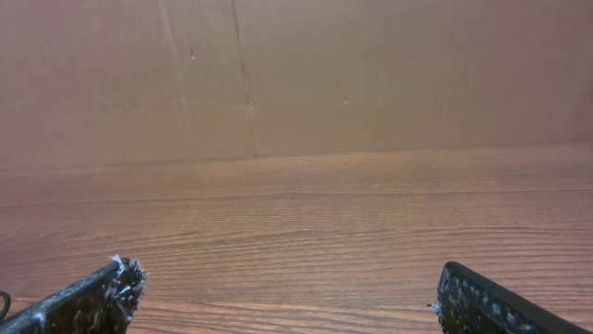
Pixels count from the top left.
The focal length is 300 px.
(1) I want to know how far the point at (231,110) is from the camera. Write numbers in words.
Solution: sixty-two centimetres
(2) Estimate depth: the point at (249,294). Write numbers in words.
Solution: thirty-two centimetres
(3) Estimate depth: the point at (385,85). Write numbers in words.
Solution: fifty-seven centimetres
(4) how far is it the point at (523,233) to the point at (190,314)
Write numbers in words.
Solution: thirty-nine centimetres
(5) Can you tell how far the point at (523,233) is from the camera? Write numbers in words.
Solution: thirty-six centimetres
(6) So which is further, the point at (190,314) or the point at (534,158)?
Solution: the point at (534,158)
